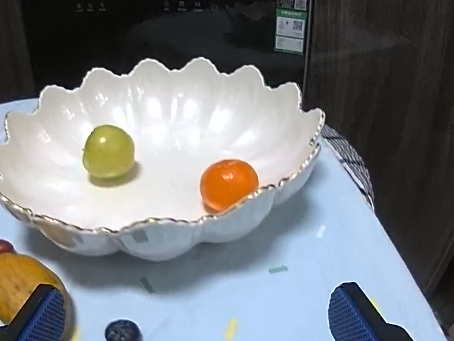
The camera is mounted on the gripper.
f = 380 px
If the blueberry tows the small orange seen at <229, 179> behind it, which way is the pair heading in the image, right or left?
left
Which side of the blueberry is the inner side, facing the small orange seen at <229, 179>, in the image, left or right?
right
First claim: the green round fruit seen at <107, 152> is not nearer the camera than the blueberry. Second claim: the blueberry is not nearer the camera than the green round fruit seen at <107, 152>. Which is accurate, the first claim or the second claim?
the first claim
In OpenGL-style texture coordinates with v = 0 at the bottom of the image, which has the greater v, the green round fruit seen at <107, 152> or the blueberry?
the green round fruit
